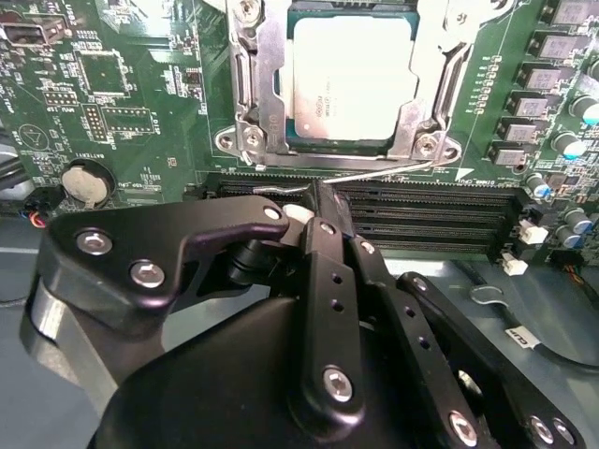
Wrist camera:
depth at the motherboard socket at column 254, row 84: 137 millimeters.
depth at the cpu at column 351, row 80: 132 millimeters.
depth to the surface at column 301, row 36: 124 millimeters.
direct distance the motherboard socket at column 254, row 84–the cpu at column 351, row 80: 36 millimeters.
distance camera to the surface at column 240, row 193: 170 millimeters.
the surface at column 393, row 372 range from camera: 81 millimeters.
